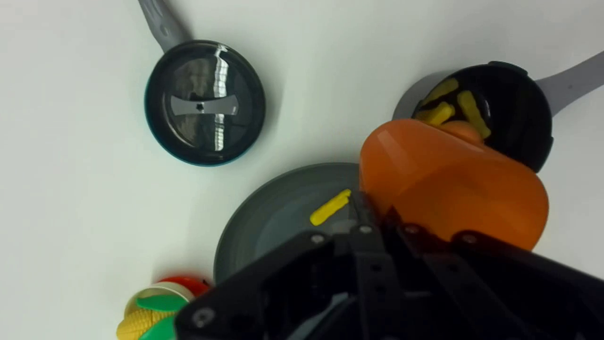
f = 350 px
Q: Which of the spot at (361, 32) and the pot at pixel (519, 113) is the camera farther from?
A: the spot at (361, 32)
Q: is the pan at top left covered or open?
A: It is covered with a lid.
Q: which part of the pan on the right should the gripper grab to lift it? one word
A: Handle
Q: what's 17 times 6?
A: It's 102
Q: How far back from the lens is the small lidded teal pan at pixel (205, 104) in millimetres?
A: 325 millimetres
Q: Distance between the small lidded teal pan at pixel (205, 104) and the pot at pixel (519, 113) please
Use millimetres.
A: 274 millimetres
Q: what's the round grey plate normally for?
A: It is normally used for serving food.
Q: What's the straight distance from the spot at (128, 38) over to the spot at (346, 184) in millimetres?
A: 263 millimetres
